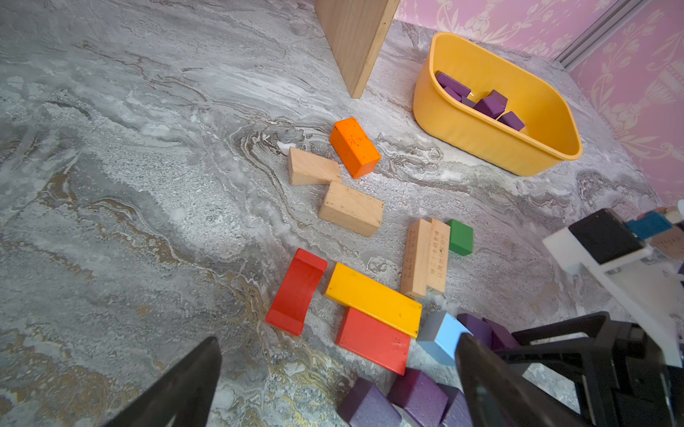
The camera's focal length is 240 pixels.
Where does the orange block at pixel 355,148 sit relative to the end effector, in its frame, along all three axes? -> 1.7 centimeters right / 2.4 centimeters up / 20.4 centimeters forward
Where does the yellow storage bin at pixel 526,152 sit relative to the end effector, in its frame, along all three axes? -> 25.3 centimeters right / 0.7 centimeters up / 26.0 centimeters forward
Is the gripper's aim off the red arch block at pixel 286,316 by no more than 3.1 centimeters? -> no
